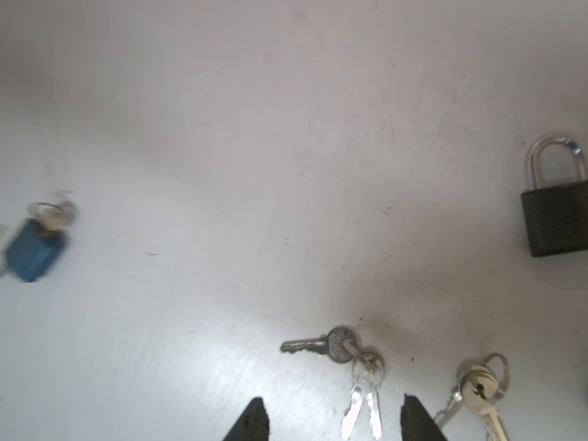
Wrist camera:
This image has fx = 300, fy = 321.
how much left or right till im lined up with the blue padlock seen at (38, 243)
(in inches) 6.3 inches to the left
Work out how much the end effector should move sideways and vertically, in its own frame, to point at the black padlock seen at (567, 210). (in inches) 4.1 inches to the right and 1.6 inches up
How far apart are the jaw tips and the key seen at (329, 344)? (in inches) 2.2 inches
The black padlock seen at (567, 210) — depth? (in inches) 5.1 inches
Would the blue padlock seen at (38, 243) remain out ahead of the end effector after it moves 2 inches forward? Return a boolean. true
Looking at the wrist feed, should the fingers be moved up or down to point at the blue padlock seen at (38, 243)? up
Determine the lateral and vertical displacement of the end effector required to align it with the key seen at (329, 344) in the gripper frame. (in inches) 0.1 inches to the left and 0.9 inches down
